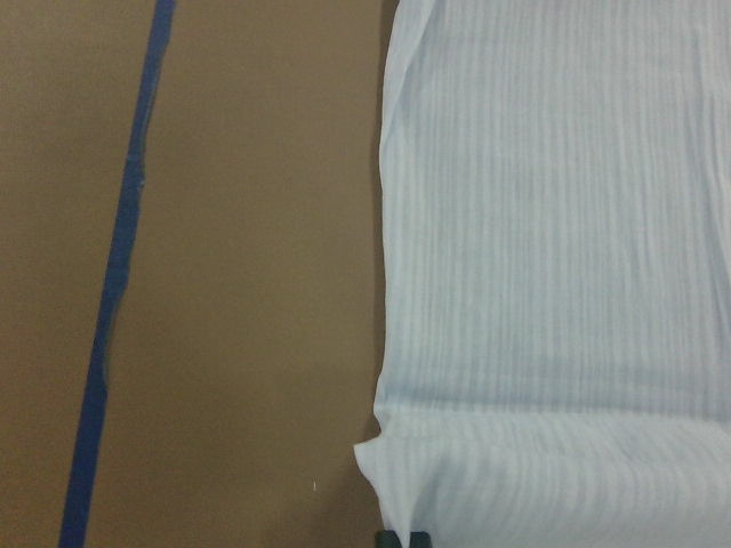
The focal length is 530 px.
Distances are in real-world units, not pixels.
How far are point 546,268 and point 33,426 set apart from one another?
21.9 cm

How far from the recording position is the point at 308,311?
0.222m

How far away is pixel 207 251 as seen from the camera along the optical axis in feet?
0.744

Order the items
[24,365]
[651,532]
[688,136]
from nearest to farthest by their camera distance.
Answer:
1. [651,532]
2. [24,365]
3. [688,136]

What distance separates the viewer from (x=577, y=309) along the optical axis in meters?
0.223

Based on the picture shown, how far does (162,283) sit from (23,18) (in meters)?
0.150

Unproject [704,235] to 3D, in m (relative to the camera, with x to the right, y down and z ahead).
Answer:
(0.147, -0.018, 0.231)

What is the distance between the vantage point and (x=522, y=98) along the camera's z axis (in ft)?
0.798

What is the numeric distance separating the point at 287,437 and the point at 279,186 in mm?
106

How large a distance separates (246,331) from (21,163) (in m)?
0.127

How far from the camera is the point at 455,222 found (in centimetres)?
23.0

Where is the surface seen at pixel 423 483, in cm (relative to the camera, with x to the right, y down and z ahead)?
(1.8, 6.5, 16.7)

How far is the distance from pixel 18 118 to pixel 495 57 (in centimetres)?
22.0

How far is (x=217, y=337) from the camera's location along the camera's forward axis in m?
0.219

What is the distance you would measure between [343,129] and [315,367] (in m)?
0.106

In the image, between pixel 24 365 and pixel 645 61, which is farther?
pixel 645 61

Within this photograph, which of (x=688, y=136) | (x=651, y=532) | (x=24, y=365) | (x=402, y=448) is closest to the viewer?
(x=402, y=448)

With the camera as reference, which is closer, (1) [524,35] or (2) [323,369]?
(2) [323,369]

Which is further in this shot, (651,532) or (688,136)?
(688,136)

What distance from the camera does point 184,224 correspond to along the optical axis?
0.229 m

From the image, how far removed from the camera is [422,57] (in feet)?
0.809

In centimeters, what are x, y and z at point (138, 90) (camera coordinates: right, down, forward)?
(-10.4, -8.5, 24.2)

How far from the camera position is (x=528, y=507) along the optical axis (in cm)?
18.3
